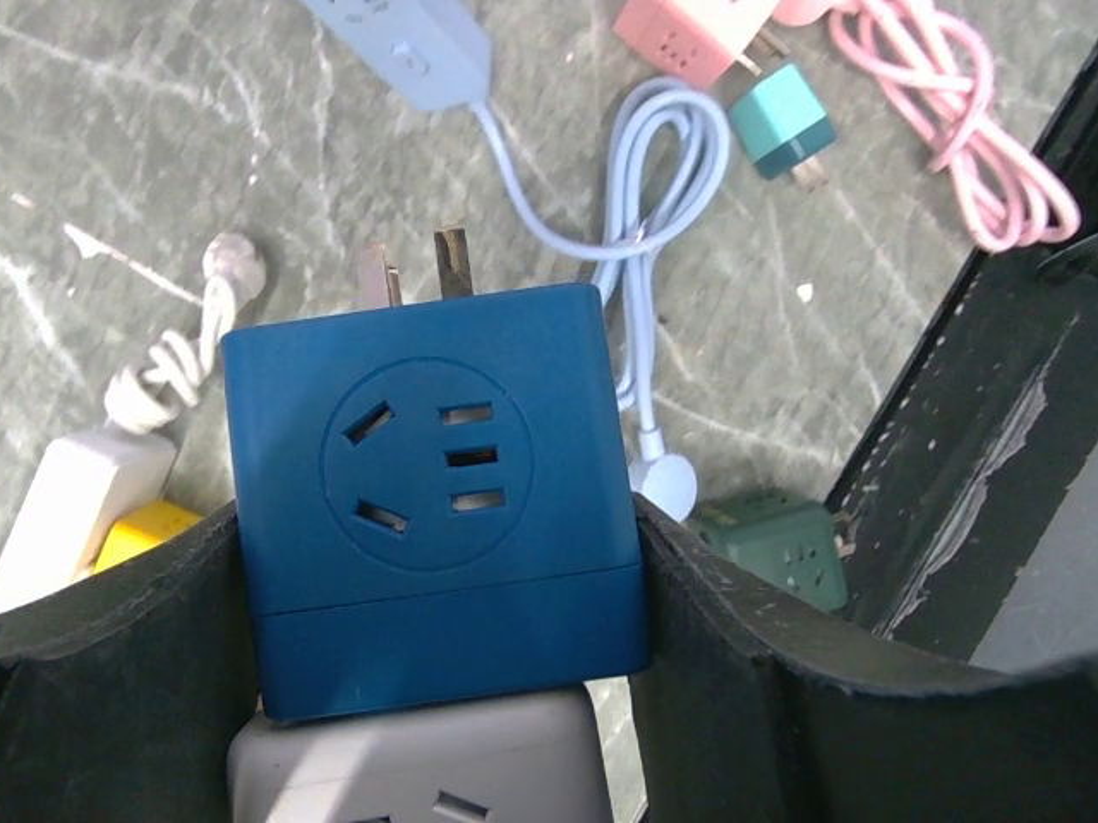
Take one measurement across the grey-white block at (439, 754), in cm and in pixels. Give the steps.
Physical span ≈ 5.3 cm
Opposite edges: (229, 754), (601, 754)
Span in the image = 601 − 229 = 372 px
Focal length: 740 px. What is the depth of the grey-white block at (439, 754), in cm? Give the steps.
Distance = focal length × physical span ÷ span in the image = 740 × 5.3 ÷ 372 = 10.5 cm
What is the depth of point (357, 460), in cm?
10.7
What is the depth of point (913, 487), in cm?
42.3
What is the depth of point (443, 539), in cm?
10.7
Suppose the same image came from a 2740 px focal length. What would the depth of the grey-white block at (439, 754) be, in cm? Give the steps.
Distance = focal length × physical span ÷ span in the image = 2740 × 5.3 ÷ 372 = 39.0 cm
